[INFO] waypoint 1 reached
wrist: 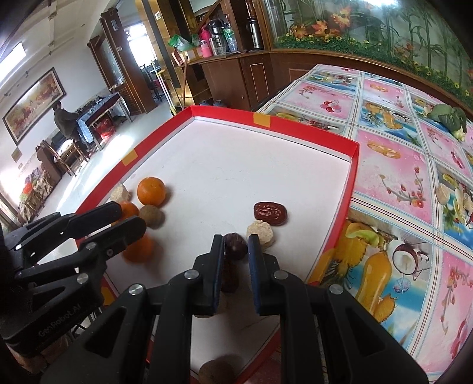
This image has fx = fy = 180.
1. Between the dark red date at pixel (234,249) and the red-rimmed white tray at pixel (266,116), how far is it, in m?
0.163
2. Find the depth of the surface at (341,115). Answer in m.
0.243
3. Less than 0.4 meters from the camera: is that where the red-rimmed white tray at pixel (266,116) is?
yep
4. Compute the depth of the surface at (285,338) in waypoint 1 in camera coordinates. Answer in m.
0.046
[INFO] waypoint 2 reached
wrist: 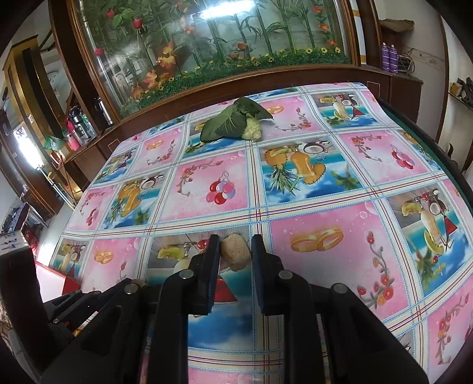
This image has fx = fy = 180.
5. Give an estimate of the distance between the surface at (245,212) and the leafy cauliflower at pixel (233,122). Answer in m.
0.171
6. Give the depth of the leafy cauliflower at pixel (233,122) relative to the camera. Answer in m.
0.296
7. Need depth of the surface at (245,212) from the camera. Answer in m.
0.203
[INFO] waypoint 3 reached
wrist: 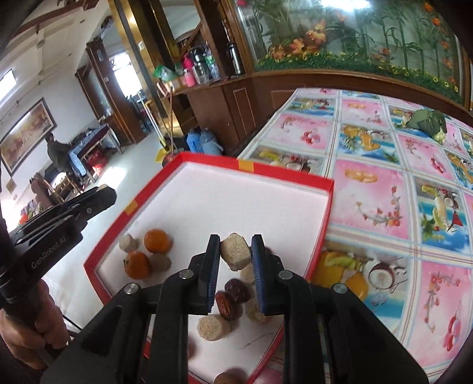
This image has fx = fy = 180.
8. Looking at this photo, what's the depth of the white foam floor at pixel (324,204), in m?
0.202
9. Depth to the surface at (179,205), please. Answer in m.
0.257
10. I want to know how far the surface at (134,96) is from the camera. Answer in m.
2.934
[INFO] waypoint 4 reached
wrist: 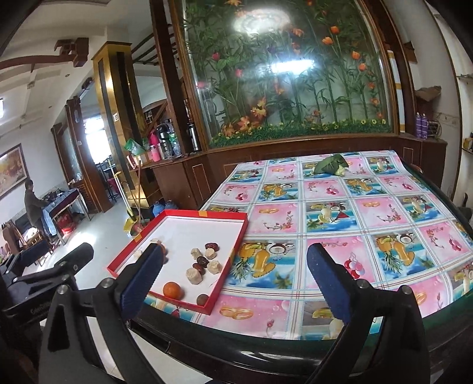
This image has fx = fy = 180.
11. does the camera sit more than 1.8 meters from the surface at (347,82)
nope
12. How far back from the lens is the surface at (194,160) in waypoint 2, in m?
0.313
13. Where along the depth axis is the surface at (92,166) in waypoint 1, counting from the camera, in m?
2.224
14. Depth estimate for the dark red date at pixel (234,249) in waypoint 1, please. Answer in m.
0.125
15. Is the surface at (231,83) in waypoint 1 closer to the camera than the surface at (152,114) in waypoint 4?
yep
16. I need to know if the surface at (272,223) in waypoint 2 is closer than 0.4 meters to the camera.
yep
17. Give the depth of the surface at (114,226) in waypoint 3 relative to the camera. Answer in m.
0.229
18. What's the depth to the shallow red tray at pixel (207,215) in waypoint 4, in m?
0.475
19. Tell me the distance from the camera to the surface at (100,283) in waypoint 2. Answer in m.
0.179
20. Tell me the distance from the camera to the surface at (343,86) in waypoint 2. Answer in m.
0.328
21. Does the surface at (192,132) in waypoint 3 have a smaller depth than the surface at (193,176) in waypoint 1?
nope
